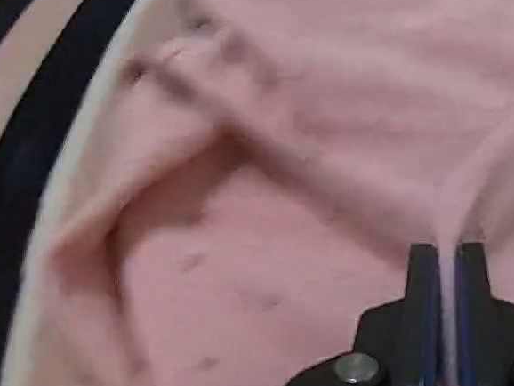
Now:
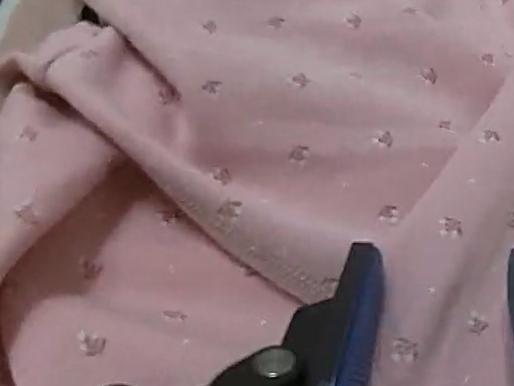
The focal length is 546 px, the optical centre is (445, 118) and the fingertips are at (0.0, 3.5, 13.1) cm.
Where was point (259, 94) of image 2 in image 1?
[345, 83]
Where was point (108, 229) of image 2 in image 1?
[215, 180]
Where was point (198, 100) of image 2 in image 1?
[294, 86]
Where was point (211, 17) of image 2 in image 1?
[305, 25]
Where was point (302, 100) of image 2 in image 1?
[381, 89]
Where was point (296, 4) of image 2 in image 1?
[378, 17]
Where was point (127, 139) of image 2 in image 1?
[233, 114]
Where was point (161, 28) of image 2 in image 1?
[263, 32]
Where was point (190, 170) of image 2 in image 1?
[287, 138]
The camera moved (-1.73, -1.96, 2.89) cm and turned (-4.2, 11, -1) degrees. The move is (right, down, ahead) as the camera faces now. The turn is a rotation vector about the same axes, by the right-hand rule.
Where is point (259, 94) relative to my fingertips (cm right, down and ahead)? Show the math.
In image 1: (345, 83)
Lens distortion: small
With the camera's turn undone = (345, 83) rotated by (4.2, -11, 1) degrees = (231, 36)
Shift in y = 36 − 94 = -58 px
Pixels from centre = 36 − 118 = -82 px
Depth = (focal length × move down − pixels from centre × move ahead) ÷ shift = (546 × (-1.96) − (-82) × 2.89) ÷ (-58) = (-1070.16 − (-236.98)) ÷ (-58) = -833.18 ÷ (-58) = 14.4 cm
Right of the camera ≈ -5.1 cm
Down from the camera ≈ -0.6 cm
Offset = (right, down, depth) − fingertips = (-5.1, -0.6, 14.4) − (0.0, 3.5, 13.1) = (-5.1, -4.1, 1.3) cm
Between the fingers? no
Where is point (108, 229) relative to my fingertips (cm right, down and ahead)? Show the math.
In image 1: (215, 180)
Lens distortion: too large to triangulate
Estimated depth ≈ 11.9 cm
Right of the camera ≈ -8.7 cm
Down from the camera ≈ 2.9 cm
Offset = (right, down, depth) − fingertips = (-8.7, 2.9, 11.9) − (0.0, 3.5, 13.1) = (-8.7, -0.6, -1.2) cm
Between the fingers? no
